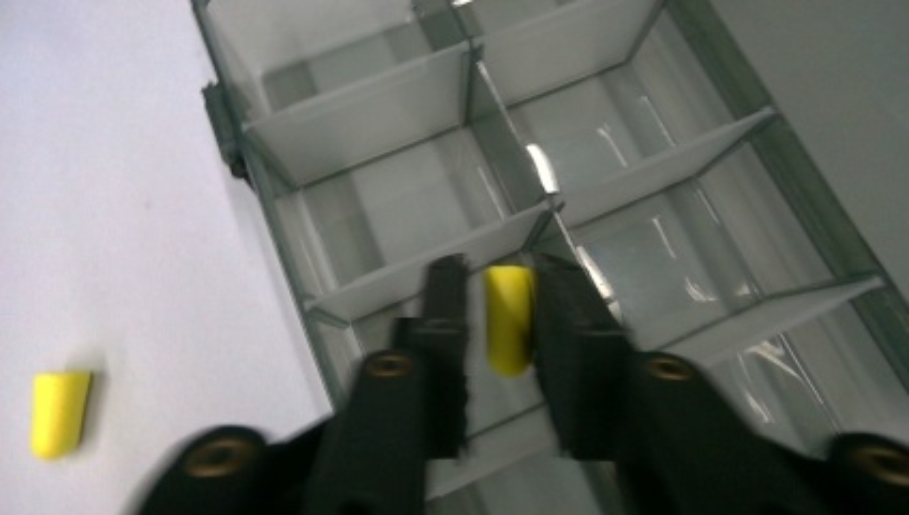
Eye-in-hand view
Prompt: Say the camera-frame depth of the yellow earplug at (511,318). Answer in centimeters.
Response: about 9.1 centimeters

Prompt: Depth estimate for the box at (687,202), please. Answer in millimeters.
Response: about 155 millimeters

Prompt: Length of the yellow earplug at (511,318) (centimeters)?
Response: about 2.2 centimeters

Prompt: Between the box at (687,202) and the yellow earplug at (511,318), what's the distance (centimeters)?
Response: about 9.8 centimeters

